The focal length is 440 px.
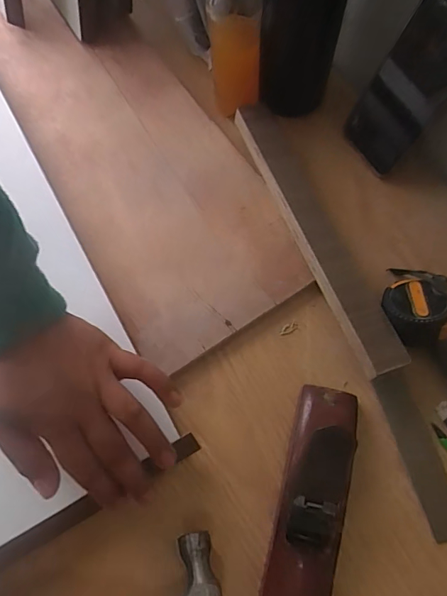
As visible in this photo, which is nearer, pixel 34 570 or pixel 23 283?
pixel 23 283

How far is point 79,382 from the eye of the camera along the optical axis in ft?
1.000

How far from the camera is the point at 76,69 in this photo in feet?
1.693

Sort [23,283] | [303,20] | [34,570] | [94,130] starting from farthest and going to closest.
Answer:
[94,130] → [303,20] → [34,570] → [23,283]

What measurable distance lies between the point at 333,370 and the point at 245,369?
8.0 cm

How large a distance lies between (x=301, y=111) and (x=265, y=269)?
0.678 feet

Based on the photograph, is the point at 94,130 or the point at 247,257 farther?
the point at 94,130

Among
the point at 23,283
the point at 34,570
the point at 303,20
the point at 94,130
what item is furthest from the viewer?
the point at 94,130

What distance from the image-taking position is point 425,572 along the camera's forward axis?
337 millimetres

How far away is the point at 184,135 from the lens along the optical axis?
477 millimetres

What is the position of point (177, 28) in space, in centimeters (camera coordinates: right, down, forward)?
(-5.3, -31.2, 50.4)

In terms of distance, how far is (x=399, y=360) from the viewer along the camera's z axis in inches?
14.14

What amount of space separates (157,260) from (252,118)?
188mm

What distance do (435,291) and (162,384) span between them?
246mm

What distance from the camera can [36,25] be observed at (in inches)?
21.65

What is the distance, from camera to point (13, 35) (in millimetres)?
540

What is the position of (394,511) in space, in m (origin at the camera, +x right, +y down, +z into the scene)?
(0.138, 0.172, 0.350)

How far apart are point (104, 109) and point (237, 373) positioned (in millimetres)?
335

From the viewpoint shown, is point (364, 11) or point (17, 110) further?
point (17, 110)

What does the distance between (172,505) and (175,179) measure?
0.311 metres

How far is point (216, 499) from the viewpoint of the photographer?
36.1 centimetres

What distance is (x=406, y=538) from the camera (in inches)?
13.58

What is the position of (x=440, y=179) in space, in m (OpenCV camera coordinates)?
(0.226, -0.124, 0.453)
